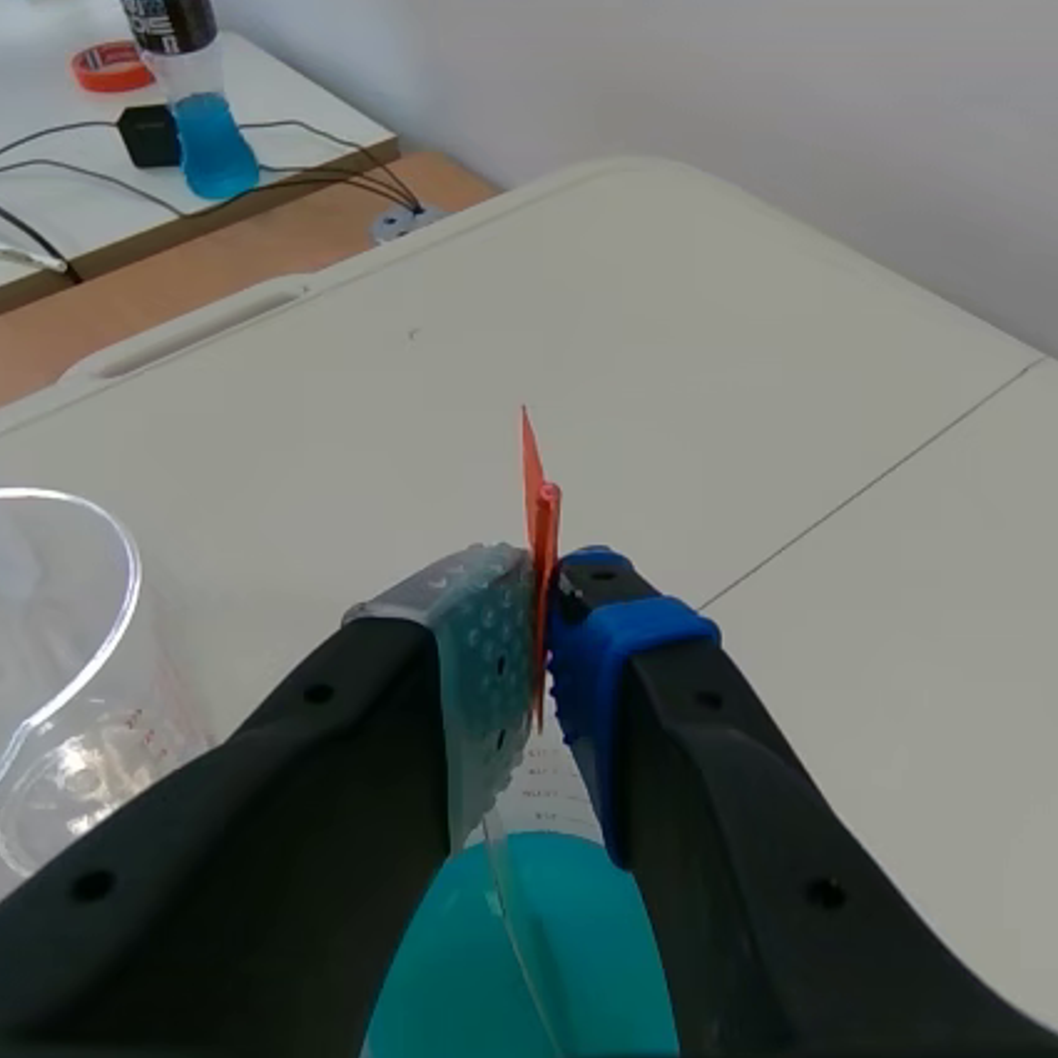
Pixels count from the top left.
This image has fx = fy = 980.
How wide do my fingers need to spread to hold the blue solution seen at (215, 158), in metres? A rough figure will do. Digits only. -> 0.06
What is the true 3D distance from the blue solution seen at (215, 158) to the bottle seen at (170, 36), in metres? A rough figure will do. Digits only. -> 0.12
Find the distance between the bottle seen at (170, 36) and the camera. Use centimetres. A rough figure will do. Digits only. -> 81
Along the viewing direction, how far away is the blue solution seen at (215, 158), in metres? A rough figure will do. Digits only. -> 0.91
